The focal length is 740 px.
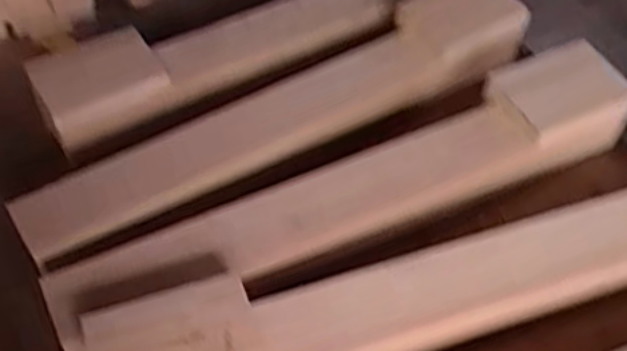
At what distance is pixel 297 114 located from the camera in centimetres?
97.7

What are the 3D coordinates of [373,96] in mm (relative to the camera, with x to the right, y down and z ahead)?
(82, -107, 1015)

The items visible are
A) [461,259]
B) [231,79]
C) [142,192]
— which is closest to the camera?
[461,259]

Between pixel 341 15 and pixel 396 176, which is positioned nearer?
pixel 396 176

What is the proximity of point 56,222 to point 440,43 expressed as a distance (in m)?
0.56

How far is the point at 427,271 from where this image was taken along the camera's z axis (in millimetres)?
770

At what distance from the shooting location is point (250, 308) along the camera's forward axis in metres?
0.71

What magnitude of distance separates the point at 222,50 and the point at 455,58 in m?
0.32

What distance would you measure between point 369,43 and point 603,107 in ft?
1.06

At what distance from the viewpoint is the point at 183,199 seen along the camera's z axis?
88.1 centimetres

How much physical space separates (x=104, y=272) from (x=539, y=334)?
0.48 meters

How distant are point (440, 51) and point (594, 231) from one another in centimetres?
34.8

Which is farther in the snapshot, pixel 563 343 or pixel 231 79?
pixel 231 79

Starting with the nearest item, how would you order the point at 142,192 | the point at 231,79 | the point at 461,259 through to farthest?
the point at 461,259
the point at 142,192
the point at 231,79

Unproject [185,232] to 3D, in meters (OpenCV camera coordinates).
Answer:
(-0.140, 0.063, 0.810)

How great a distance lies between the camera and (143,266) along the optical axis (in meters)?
0.79

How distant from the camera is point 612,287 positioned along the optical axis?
0.82 m

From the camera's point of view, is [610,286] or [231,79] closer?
[610,286]

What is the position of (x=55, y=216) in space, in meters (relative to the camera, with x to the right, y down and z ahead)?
(-0.299, 0.048, 0.866)

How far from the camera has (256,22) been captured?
107.7cm

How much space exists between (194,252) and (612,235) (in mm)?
458

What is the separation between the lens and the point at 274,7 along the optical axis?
43.47 inches

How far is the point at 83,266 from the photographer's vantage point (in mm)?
787
